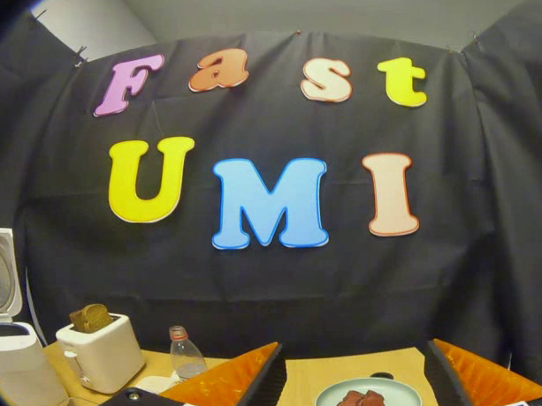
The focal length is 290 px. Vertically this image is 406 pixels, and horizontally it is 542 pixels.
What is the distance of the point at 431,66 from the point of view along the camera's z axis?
951 mm

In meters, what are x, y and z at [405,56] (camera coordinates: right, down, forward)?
(0.514, -0.740, 0.972)

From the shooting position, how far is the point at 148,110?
3.089ft

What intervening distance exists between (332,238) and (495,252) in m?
0.537

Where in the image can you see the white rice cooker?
(19, 364)

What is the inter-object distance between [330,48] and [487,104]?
2.290 feet

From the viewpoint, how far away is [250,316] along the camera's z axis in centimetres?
78.9

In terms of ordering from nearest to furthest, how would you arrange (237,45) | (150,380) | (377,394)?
(377,394) → (150,380) → (237,45)

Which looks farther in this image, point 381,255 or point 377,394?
point 381,255

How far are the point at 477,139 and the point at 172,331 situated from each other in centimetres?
115.7

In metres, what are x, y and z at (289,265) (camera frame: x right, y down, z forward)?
(0.050, 0.206, 0.813)

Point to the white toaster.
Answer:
(99, 352)

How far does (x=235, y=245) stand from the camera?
842mm

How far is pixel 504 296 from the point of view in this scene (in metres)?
0.583

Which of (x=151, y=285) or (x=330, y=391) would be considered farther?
(x=151, y=285)

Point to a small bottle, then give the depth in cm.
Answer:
(186, 355), 40.5 cm

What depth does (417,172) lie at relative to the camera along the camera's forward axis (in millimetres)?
834

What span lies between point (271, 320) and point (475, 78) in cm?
136.6

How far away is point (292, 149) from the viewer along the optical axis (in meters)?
0.894

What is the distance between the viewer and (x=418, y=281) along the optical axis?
74.0 centimetres
